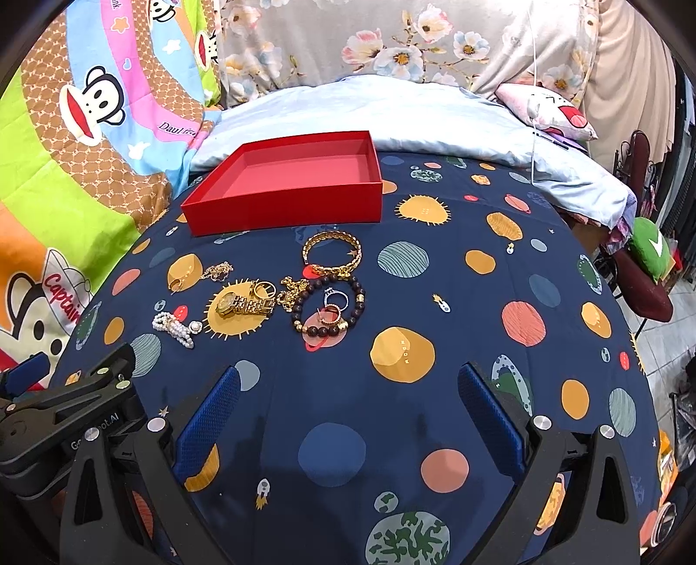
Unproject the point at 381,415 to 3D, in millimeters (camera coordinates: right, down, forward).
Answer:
(20, 79, 160)

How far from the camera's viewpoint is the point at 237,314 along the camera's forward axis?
0.221 meters

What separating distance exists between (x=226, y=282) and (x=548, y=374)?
301 millimetres

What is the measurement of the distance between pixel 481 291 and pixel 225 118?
0.938m

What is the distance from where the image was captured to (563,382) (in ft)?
0.517

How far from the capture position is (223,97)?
826 mm

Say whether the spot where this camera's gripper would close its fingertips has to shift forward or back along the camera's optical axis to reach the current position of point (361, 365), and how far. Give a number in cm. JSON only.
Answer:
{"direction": "forward", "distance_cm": 5.6}

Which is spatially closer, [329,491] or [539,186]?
[329,491]

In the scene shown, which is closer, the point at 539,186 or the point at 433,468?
the point at 433,468

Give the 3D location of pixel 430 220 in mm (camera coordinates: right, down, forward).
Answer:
(94, -84, 298)

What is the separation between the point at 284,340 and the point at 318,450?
88 millimetres

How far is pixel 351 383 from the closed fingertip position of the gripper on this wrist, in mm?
54

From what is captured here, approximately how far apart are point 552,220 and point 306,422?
1.361 ft

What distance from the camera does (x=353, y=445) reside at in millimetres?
148

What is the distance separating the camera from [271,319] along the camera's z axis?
0.217 m

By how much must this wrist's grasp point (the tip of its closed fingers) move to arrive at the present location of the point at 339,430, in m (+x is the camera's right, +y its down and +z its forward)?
(-0.007, 0.051, 0.025)

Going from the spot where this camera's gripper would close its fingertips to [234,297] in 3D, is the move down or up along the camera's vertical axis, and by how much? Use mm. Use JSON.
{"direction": "up", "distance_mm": 33}

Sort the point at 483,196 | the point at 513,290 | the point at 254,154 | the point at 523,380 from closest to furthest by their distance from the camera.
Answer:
the point at 523,380
the point at 513,290
the point at 483,196
the point at 254,154

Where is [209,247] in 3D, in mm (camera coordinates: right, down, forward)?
(-162, -52, 282)

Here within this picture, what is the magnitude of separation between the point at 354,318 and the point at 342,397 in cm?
6.4

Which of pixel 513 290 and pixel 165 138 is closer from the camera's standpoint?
pixel 513 290

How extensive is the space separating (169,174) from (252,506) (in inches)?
20.92

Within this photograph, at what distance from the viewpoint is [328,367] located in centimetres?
18.5

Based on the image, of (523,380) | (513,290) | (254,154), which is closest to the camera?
(523,380)

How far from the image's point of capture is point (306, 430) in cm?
15.5

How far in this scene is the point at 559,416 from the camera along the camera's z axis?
140 millimetres

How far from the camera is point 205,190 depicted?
0.320 m
